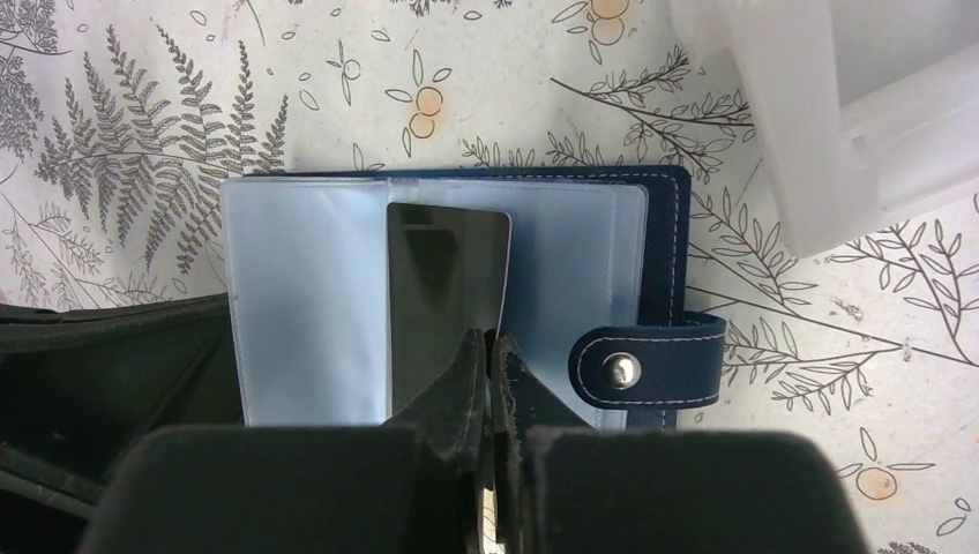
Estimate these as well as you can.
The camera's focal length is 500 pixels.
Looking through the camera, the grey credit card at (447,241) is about 15 cm away.
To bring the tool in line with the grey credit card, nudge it left.
